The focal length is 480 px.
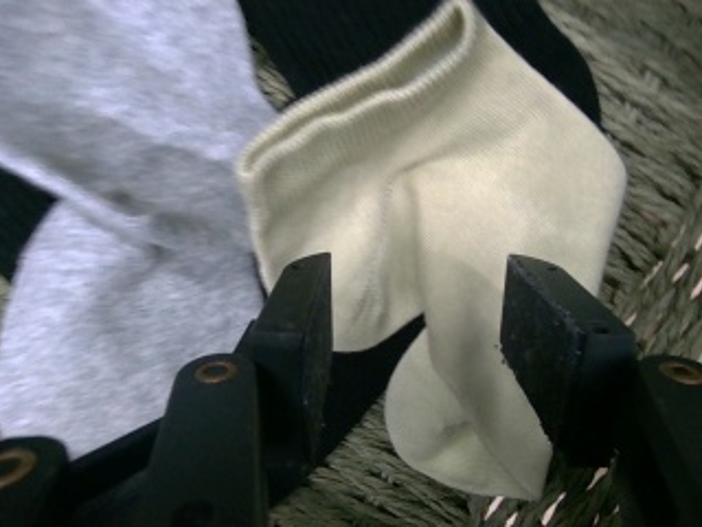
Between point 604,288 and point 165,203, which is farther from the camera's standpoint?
point 604,288

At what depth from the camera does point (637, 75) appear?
0.138 meters

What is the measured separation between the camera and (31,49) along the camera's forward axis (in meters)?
0.109

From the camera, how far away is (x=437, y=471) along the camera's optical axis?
0.145 metres

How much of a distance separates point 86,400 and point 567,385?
11.6cm

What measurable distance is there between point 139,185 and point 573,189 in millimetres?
108

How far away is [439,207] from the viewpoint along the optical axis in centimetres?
12.9

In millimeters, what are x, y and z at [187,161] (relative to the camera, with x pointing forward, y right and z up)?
(124, -42, 26)

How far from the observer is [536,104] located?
118 millimetres

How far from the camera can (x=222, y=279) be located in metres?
0.132

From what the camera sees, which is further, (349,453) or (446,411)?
(349,453)

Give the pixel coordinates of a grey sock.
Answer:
[99, 220]

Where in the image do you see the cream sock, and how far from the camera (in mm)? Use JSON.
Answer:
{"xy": [461, 198], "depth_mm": 127}

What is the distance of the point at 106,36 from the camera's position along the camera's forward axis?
0.394 feet

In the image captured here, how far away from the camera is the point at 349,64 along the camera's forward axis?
13.5 centimetres

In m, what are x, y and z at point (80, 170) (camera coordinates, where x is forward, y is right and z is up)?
(0.106, -0.059, 0.020)

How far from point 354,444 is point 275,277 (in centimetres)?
7.0

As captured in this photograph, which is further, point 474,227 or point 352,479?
point 352,479

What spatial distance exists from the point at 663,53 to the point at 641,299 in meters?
0.073
